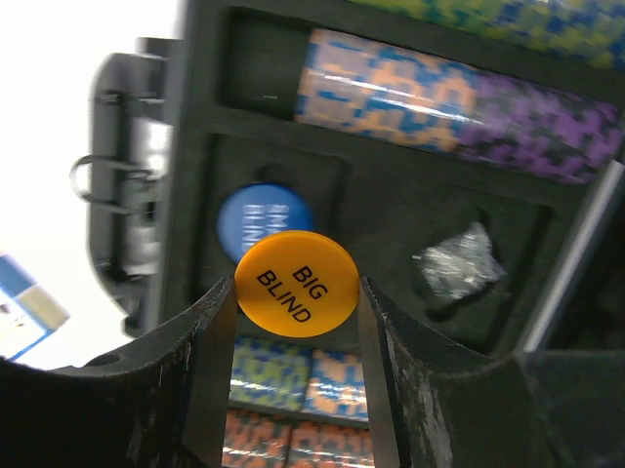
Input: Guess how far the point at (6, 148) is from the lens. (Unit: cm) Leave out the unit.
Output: 22.3
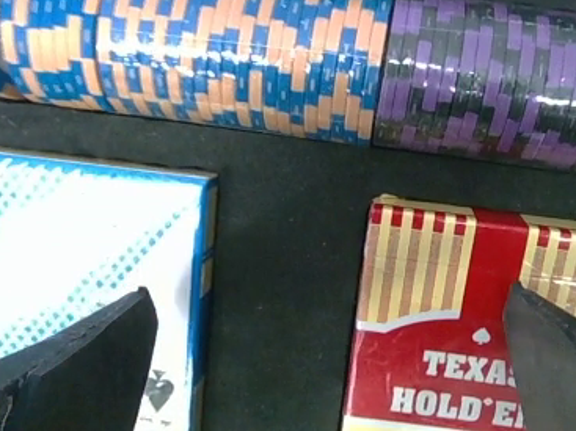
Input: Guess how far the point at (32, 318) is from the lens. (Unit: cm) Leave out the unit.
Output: 17.5
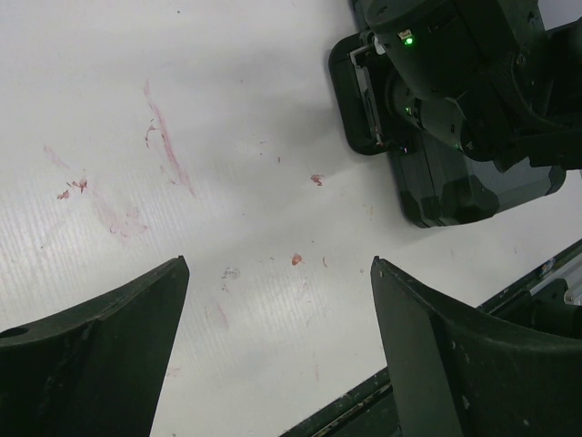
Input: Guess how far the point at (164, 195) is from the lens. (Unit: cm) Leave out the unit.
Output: 32.1
